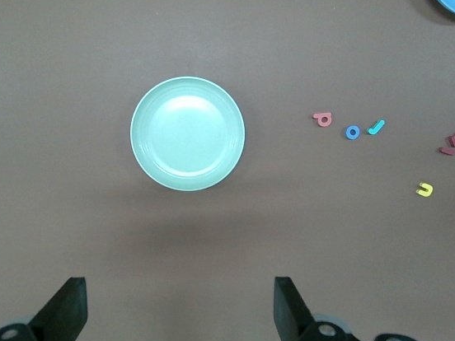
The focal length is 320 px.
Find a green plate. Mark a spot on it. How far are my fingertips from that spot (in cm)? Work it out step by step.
Where the fingertips would meet: at (181, 284), depth ~ 16.4 cm
Green plate: at (186, 123), depth ~ 56.9 cm
Ahead = object depth - fingertip depth = 56.9 - 16.4 = 40.5 cm
Right of the fingertips ~ -1.5 cm
Down from the fingertips ~ -13.4 cm
Straight-line distance = sqrt(ahead**2 + right**2 + down**2) = sqrt(40.5**2 + (-1.5)**2 + (-13.4)**2) = 42.7 cm
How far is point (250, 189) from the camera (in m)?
0.594
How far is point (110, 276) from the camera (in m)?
0.619
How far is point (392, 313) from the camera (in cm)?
63.9
